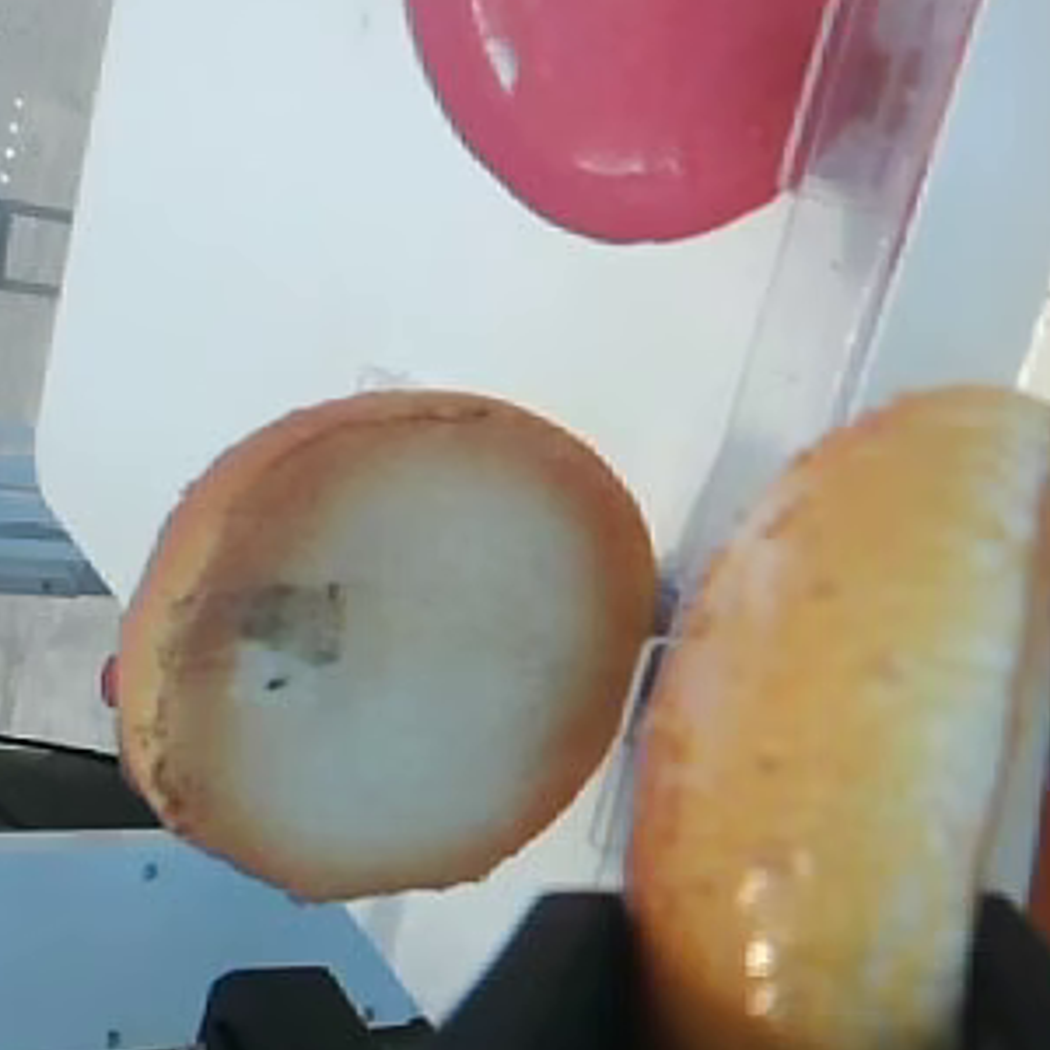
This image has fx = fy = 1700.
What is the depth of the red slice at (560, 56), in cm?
27.9
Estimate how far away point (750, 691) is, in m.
0.113
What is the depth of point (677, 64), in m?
0.270
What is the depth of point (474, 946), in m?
0.391
